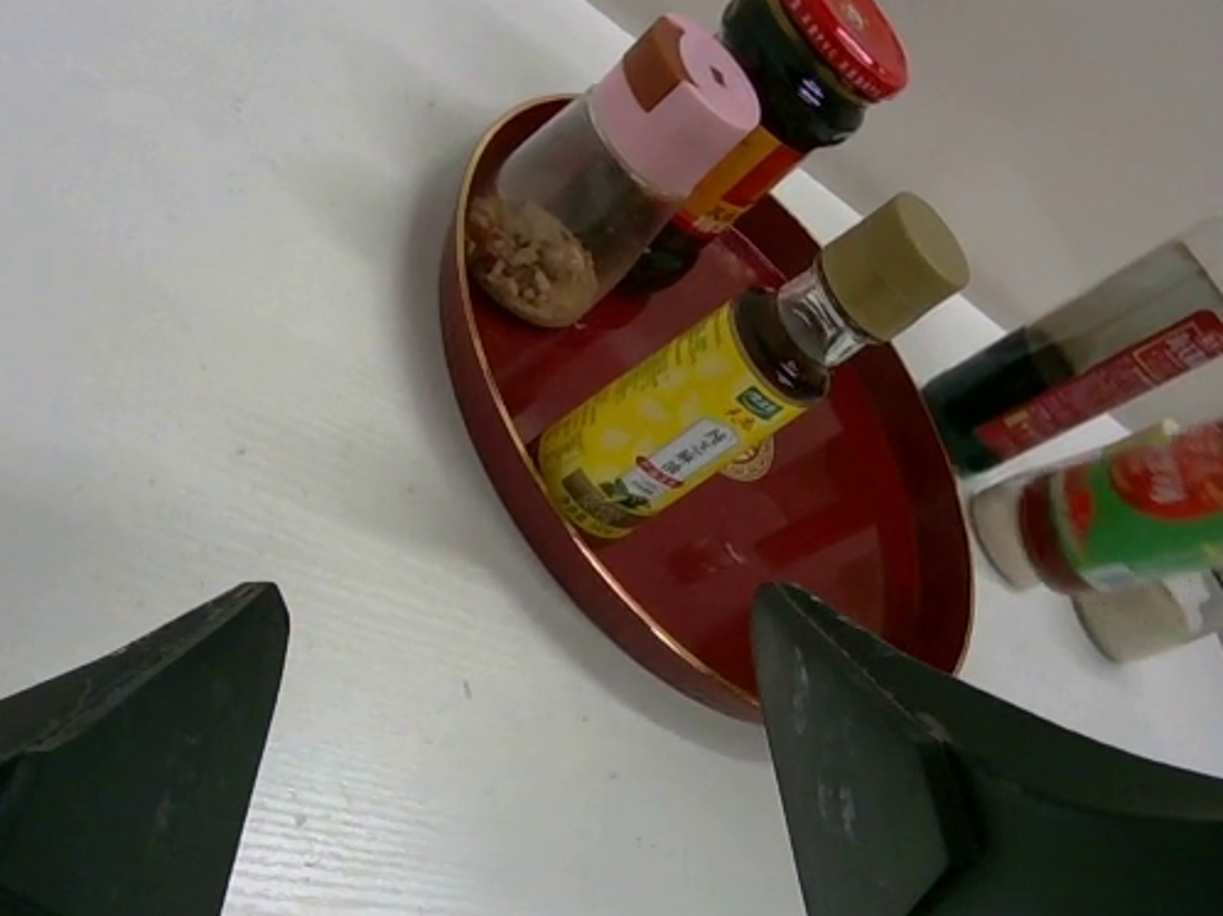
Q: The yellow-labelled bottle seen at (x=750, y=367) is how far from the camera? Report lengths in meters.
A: I'd say 0.253 meters.
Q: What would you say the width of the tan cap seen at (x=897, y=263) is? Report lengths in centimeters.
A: 3.3 centimeters or so.
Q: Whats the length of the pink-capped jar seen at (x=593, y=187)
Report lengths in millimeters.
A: Around 115 millimeters long.
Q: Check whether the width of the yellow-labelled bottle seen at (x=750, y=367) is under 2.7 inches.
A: Yes
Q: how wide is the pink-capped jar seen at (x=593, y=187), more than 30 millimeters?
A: Yes
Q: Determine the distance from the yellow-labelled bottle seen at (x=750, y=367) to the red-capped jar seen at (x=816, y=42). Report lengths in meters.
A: That's roughly 0.141 meters.
